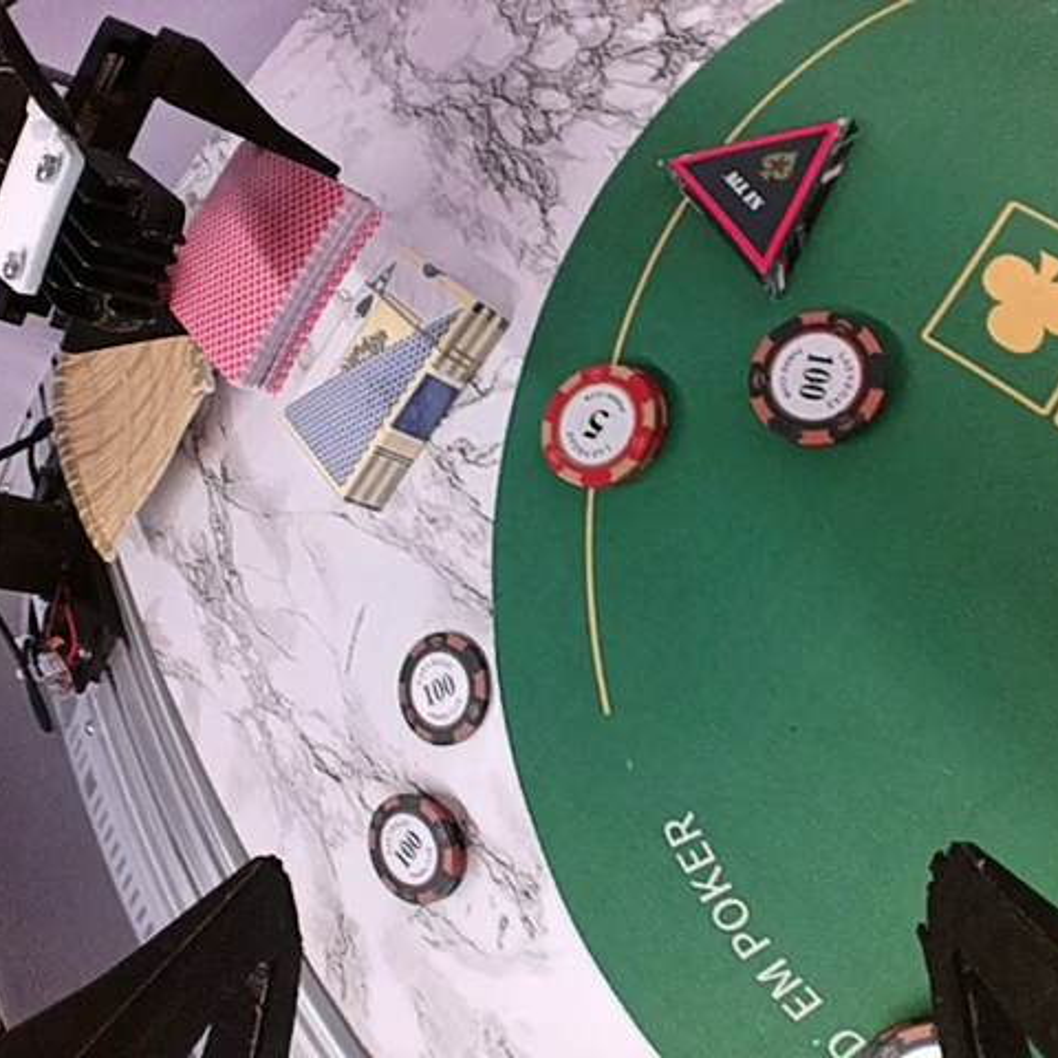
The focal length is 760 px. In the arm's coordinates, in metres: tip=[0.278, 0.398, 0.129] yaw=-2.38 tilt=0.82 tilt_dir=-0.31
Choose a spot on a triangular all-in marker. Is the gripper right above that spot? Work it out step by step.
Triangular all-in marker: pixel (761, 188)
Going straight down, the gripper lands at: (808, 801)
Offset right in the picture ≈ 0.004 m
Offset up in the picture ≈ 0.184 m
Picture right, in the arm's axes = (cos(yaw), sin(yaw)) = (cos(-2.38), sin(-2.38)) = (-0.724, -0.690)
Picture up, in the arm's axes = (-sin(yaw), cos(yaw)) = (0.690, -0.724)
Move = offset right × picture right + offset up × picture up = 0.004 × (-0.724, -0.690) + 0.184 × (0.690, -0.724) = (0.124, -0.136) m
Target = tip + move = (0.278, 0.398) + (0.124, -0.136) = (0.402, 0.262) m
Distance to move = √(0.124² + (-0.136)²) = 0.184 m
Lined up (within 0.02 m)? 0.184 ≥ 0.02, so no
